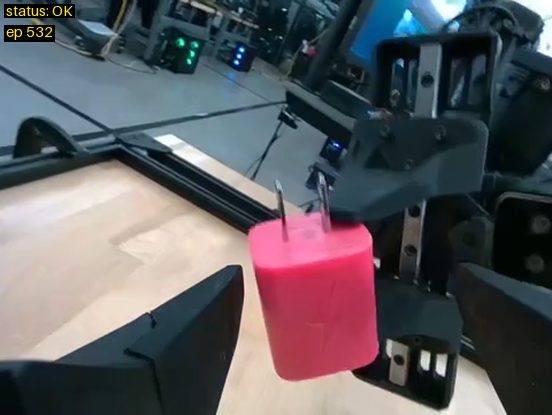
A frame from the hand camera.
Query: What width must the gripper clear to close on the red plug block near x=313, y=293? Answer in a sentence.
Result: It's about 3.3 centimeters across.
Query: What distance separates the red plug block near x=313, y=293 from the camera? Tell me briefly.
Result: Close to 9.9 centimeters.
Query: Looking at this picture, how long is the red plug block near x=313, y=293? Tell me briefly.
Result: Estimated 4.9 centimeters.
